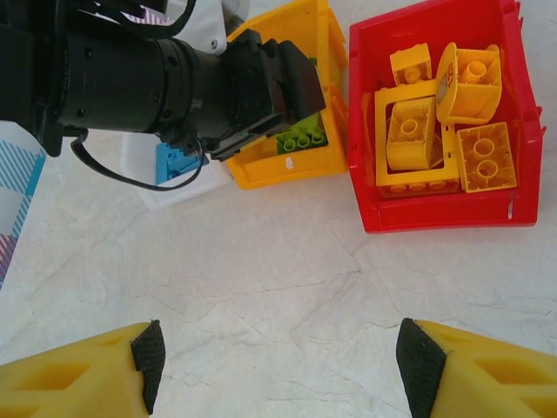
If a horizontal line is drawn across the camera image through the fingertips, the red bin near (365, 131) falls above it.
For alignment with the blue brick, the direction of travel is left.
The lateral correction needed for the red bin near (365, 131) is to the right.
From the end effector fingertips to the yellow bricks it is 230 millimeters.
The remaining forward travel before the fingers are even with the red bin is 213 millimeters.
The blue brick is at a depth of 425 millimeters.
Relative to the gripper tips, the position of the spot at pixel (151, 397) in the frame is lower.
